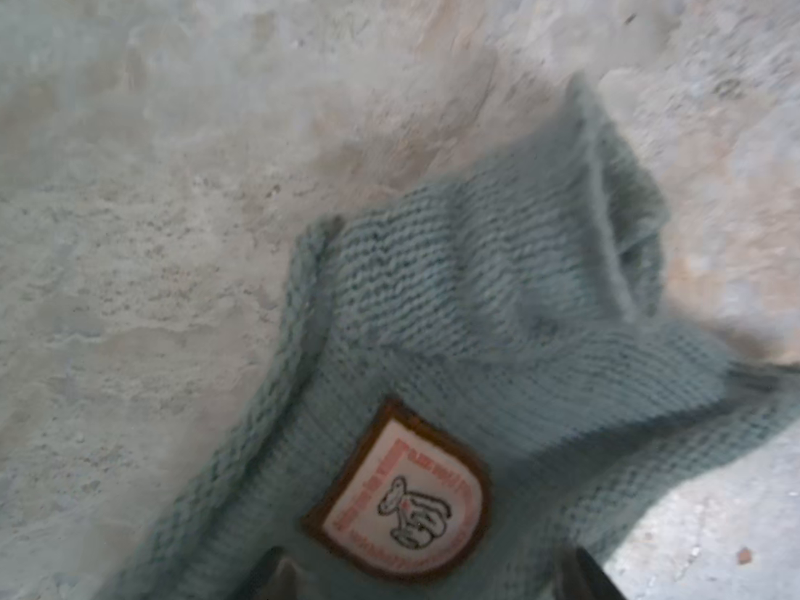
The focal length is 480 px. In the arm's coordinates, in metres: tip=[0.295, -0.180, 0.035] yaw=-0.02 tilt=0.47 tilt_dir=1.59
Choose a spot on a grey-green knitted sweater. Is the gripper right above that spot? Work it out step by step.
Grey-green knitted sweater: at (504, 318)
Spot straight below the gripper: (419, 551)
Error right in the picture ~ 0.016 m
Error up in the picture ~ 0.046 m
Picture right, in the arm's axes = (cos(yaw), sin(yaw)) = (cos(-0.02), sin(-0.02)) = (1.000, -0.020)
Picture up, in the arm's axes = (-sin(yaw), cos(yaw)) = (0.020, 1.000)
Move = error right * picture right + error up * picture up = 0.016 * (1.000, -0.020) + 0.046 * (0.020, 1.000) = (0.017, 0.046) m
Goal = tip + move = (0.295, -0.180) + (0.017, 0.046) = (0.312, -0.134) m
Distance to move = sqrt(0.017**2 + 0.046**2) = 0.049 m
Lined up (within 0.02 m)? 0.049 >= 0.02, so no
